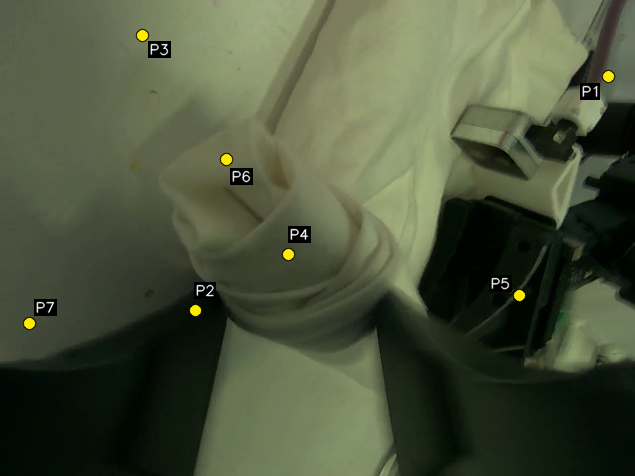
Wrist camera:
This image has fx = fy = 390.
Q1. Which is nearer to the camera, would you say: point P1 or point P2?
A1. point P2

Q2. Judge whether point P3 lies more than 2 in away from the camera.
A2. Yes

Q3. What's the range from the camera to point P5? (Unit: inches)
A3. 8.6

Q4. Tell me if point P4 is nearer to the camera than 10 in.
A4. Yes

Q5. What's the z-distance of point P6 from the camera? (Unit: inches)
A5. 4.0

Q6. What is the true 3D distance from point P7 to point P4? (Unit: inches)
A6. 2.9

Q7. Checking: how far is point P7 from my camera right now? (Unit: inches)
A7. 4.1

